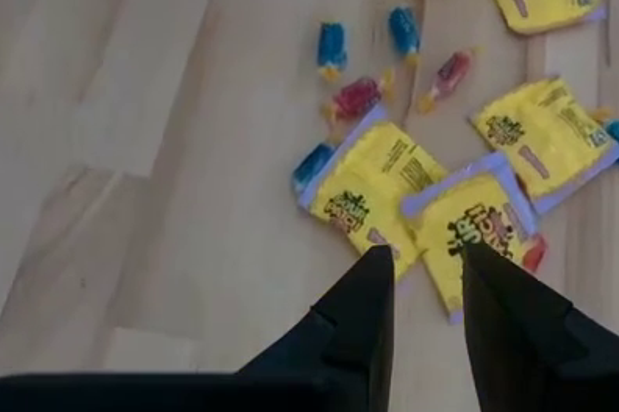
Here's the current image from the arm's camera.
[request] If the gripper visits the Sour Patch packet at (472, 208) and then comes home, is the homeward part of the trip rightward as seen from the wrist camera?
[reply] No.
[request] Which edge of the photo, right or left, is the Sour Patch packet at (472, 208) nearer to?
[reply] Right.
